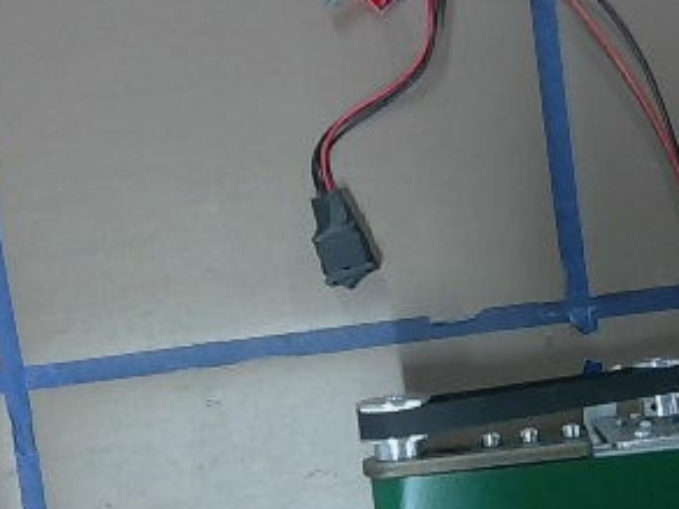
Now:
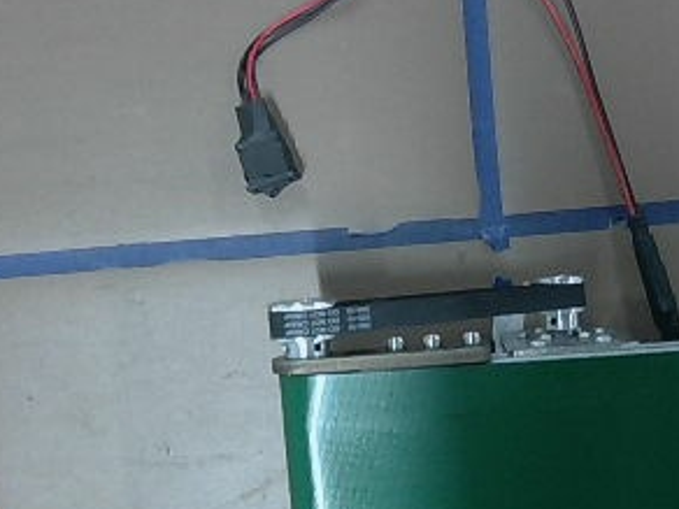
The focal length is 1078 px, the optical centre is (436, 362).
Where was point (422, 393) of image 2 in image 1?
[519, 491]
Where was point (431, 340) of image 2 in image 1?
[528, 434]
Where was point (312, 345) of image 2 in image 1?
[405, 446]
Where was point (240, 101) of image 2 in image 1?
[316, 192]
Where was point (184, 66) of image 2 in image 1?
[257, 159]
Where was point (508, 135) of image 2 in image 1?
[592, 214]
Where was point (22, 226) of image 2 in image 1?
[95, 329]
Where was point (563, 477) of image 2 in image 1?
out of view
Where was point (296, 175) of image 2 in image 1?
[374, 265]
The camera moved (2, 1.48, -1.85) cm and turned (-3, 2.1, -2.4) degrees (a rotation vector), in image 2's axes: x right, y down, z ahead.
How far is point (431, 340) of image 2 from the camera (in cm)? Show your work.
Match in image 1: (528, 434)
Lens distortion: small
Corrected for the turn = (528, 434) rotated by (3, -2.1, 2.4) degrees = (486, 380)
Parallax in x = 486 - 431 = 55 px
Pixels from centre = 486 - 436 = 50 px
Depth = (focal length * move right - pixels from centre * move ahead) / parallax = (1078 * 2 - 50 * (-1.85)) / 55 = (2156 - (-92.5)) / 55 = 2248.5 / 55 = 40.9 cm
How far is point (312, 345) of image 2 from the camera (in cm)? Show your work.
Match in image 1: (405, 446)
Lens distortion: small
Corrected for the turn = (405, 446) rotated by (3, -2.1, 2.4) degrees = (363, 387)
Parallax in x = 363 - 312 = 51 px
Pixels from centre = 363 - 436 = -73 px
Depth = (focal length * move right - pixels from centre * move ahead) / parallax = (1078 * 2 - (-73) * (-1.85)) / 51 = (2156 - 135.05) / 51 = 2020.95 / 51 = 39.6 cm
